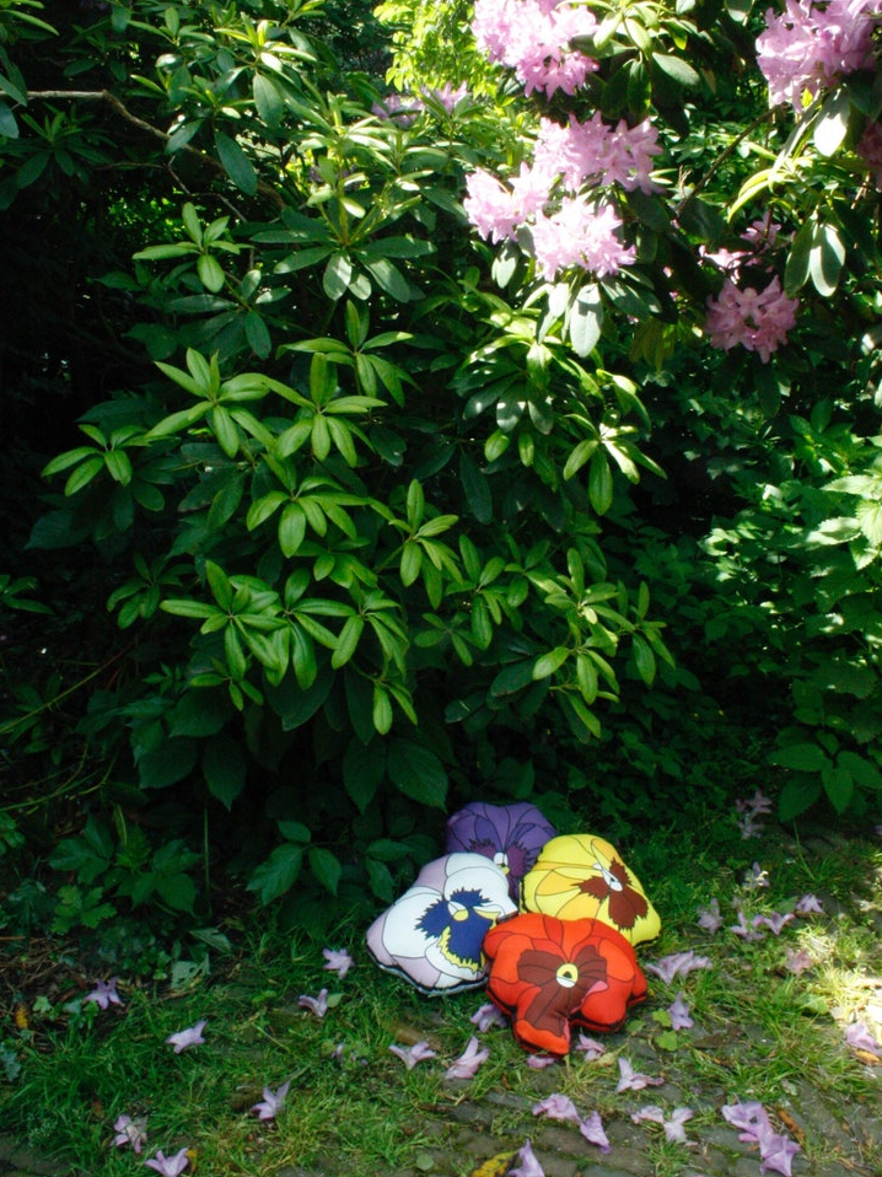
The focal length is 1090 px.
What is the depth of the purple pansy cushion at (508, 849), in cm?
278.3
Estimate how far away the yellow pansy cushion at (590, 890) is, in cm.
259.0
